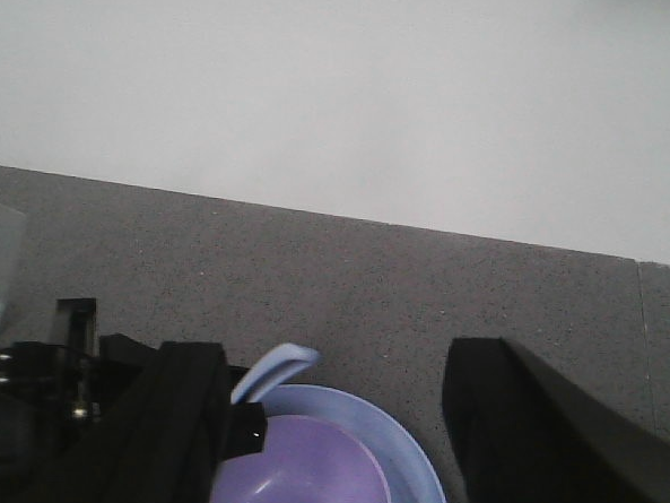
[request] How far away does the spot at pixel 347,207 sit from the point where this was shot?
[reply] Close to 69.8 cm.
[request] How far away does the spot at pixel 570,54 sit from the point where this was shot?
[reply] Close to 50.5 cm.
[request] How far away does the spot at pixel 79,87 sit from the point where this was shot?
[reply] Close to 74.0 cm.
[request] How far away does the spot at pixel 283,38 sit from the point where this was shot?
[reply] Close to 59.6 cm.
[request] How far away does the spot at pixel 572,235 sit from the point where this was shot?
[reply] Close to 61.2 cm.
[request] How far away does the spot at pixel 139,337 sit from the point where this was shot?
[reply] Close to 56.0 cm.
